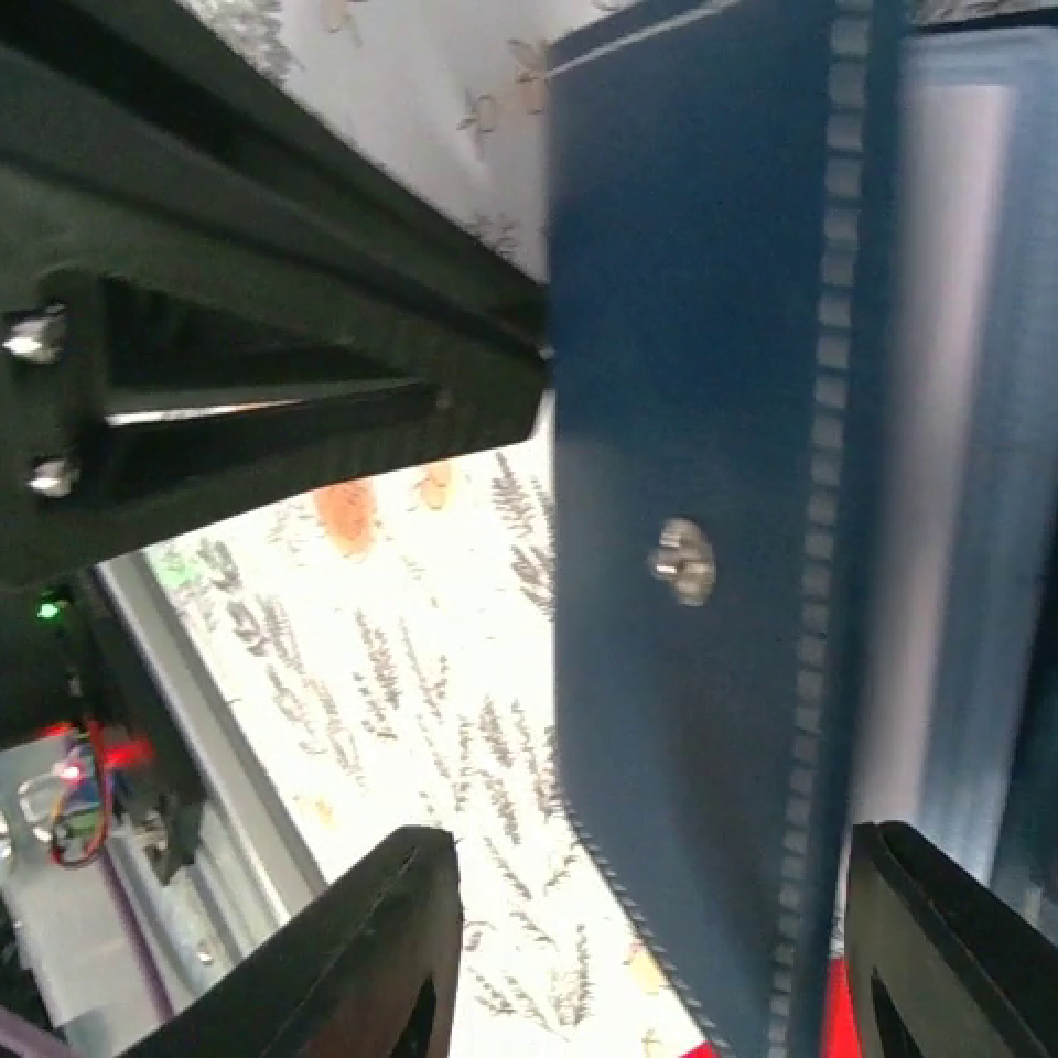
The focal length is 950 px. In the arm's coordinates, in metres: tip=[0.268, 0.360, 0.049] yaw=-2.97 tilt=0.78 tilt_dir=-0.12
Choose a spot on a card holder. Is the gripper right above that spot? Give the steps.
Card holder: at (721, 98)
Going straight down, the gripper lands at: (735, 831)
Offset right in the picture ≈ -0.001 m
Offset up in the picture ≈ 0.074 m
Picture right, in the arm's axes = (cos(yaw), sin(yaw)) = (cos(-2.97), sin(-2.97)) = (-0.985, -0.171)
Picture up, in the arm's axes = (-sin(yaw), cos(yaw)) = (0.171, -0.985)
Move = offset right × picture right + offset up × picture up = -0.001 × (-0.985, -0.171) + 0.074 × (0.171, -0.985) = (0.014, -0.073) m
New position = tip + move = (0.268, 0.360) + (0.014, -0.073) = (0.282, 0.287) m
Distance to move = √(0.014² + (-0.073)²) = 0.074 m
Lined up (within 0.02 m)? 0.074 ≥ 0.02, so no
